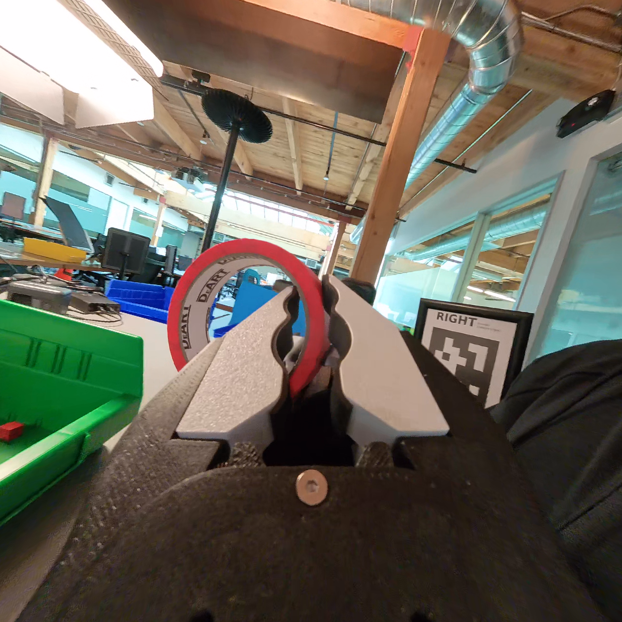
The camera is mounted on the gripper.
Question: Between pixel (575, 383) and pixel (143, 11), which is at greater depth?
Answer: Pixel (143, 11).

Question: Of the two, pixel (386, 316) and pixel (578, 236), which one is farther back?
Answer: Pixel (386, 316).

Question: How far off is pixel (84, 260) from whoever took this picture? No need to be exact.
Answer: Around 2.1m.

